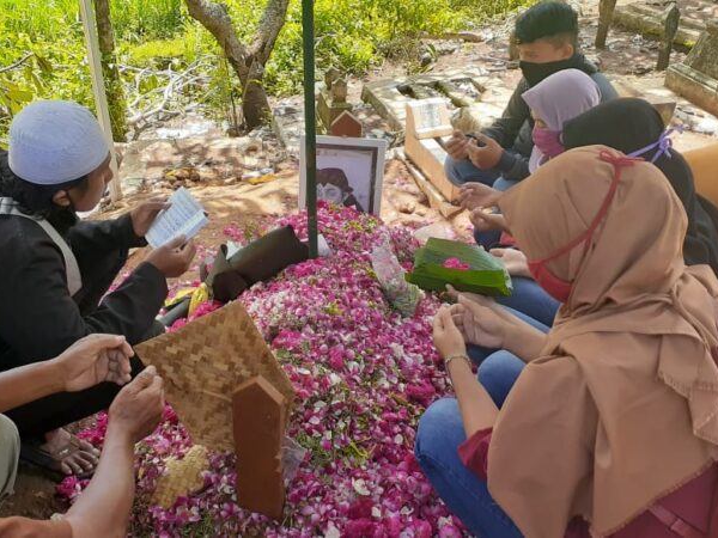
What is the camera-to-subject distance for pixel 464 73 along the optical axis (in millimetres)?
8421

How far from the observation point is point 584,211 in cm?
181

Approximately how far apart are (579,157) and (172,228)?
179 centimetres

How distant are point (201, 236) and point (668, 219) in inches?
140

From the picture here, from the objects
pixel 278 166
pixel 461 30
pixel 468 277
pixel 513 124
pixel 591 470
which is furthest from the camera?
pixel 461 30

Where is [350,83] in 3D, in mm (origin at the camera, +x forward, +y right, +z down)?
(9532, -126, -2538)

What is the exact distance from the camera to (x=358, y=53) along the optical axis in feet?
32.4

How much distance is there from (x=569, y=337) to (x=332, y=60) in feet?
28.9

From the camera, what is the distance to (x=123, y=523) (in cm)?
177

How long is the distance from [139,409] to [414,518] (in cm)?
100

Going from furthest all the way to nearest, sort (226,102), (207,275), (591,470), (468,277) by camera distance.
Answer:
(226,102)
(207,275)
(468,277)
(591,470)

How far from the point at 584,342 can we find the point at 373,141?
2.50 meters

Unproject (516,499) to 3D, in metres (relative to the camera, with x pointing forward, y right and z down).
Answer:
(1.78, 0.39, 0.58)

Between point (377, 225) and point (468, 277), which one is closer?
point (468, 277)

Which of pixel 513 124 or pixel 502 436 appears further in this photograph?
pixel 513 124

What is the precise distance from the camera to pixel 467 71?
28.2 feet

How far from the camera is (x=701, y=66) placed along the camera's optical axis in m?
7.29

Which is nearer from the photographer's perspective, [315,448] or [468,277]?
[315,448]

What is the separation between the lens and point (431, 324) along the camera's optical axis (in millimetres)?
3337

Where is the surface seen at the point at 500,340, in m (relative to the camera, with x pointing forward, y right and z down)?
(2.57, 0.51, 0.26)

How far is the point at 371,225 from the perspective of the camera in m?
4.03

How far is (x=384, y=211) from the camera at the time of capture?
537 centimetres

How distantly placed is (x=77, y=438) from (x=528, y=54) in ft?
10.1
